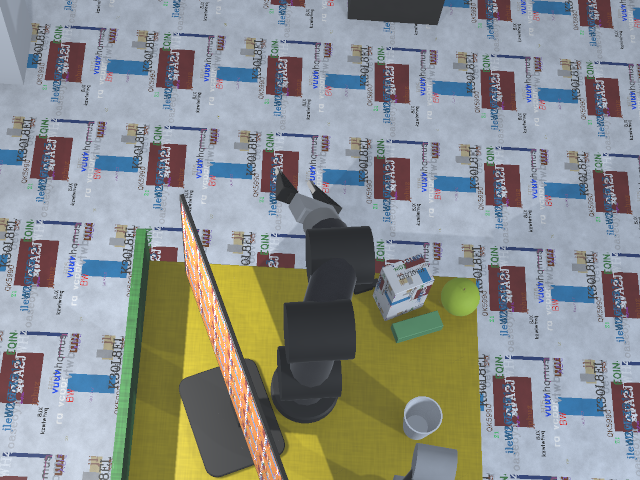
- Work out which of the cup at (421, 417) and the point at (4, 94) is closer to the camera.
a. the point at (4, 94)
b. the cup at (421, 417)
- b
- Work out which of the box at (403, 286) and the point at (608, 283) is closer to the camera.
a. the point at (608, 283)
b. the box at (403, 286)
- b
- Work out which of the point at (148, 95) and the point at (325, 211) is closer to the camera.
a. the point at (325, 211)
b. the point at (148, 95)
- a
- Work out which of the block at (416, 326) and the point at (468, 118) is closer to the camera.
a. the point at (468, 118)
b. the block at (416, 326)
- b
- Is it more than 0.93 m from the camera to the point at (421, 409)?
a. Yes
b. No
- a
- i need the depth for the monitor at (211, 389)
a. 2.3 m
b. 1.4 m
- a
